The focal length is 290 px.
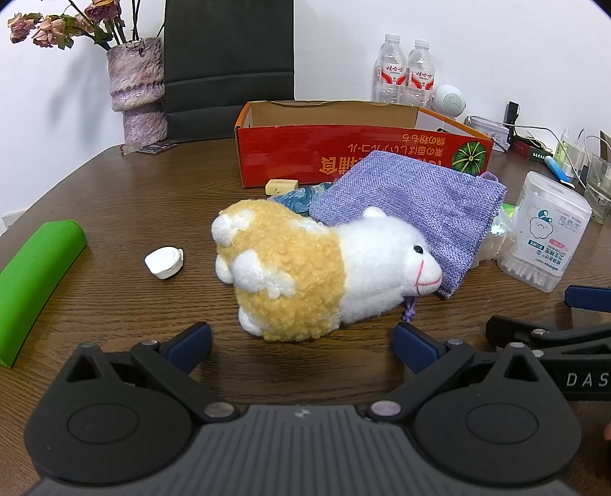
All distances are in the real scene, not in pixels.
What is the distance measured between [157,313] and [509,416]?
228 mm

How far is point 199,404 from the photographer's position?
6.1 cm

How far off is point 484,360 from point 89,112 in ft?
3.52

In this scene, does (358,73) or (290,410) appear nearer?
(290,410)

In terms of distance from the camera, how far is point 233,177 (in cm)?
41.3

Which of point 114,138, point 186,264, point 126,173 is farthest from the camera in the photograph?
point 114,138

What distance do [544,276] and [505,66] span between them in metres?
0.74

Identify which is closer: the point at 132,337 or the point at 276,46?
the point at 132,337

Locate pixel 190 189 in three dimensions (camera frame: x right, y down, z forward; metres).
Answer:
(-0.164, -0.098, 0.385)

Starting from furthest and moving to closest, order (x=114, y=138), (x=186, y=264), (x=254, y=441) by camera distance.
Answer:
(x=114, y=138)
(x=186, y=264)
(x=254, y=441)

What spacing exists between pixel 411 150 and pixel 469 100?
51.4 cm

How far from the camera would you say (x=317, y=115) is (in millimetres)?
545

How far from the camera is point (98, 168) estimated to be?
52.4 centimetres

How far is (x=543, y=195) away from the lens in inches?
6.56

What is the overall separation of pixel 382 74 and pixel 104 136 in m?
0.85

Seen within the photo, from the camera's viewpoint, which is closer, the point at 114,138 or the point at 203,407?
the point at 203,407

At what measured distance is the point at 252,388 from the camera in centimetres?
15.6

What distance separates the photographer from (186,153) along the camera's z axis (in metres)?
0.53

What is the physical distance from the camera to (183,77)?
1.693 feet

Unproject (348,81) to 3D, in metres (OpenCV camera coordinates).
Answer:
(0.113, -0.447, 0.622)

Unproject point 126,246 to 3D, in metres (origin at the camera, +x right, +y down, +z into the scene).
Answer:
(-0.199, -0.011, 0.277)

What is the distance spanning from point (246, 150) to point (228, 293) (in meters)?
0.19

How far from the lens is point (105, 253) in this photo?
26.8 centimetres
